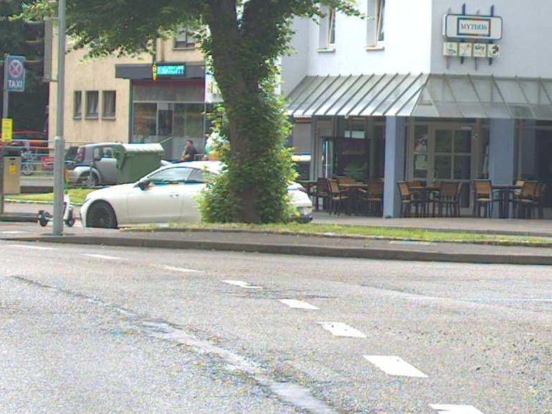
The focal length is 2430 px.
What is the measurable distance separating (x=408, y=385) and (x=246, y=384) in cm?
100

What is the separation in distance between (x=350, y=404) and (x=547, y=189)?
4165 cm

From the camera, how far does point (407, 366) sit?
638 inches

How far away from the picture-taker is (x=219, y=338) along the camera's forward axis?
18119 millimetres

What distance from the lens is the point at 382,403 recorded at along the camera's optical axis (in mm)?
13727

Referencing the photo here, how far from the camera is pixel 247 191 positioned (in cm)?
3906

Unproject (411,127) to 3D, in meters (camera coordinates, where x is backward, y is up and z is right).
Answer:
(-58.17, 1.88, 3.25)

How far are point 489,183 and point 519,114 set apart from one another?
4128 millimetres

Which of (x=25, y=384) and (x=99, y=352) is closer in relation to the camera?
(x=25, y=384)

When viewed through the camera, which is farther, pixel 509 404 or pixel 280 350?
pixel 280 350

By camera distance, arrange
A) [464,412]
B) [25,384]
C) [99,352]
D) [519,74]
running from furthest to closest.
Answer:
[519,74]
[99,352]
[25,384]
[464,412]

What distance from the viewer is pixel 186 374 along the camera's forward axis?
603 inches

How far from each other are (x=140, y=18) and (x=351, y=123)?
27440 mm

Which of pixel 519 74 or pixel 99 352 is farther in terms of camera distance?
pixel 519 74

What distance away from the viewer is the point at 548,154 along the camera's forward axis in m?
65.4

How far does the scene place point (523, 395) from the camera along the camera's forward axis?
14.4 metres

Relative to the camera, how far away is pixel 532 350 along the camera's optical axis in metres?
17.7

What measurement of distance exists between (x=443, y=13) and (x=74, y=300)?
1407 inches

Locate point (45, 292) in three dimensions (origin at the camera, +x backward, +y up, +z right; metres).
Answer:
(-22.79, -0.79, -2.14)

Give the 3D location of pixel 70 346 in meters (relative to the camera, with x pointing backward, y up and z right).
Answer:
(-17.34, -0.98, -1.45)

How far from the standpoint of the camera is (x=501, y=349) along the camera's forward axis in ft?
58.9

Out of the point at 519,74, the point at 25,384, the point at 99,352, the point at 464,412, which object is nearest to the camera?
the point at 464,412

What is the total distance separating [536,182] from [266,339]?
37.5m
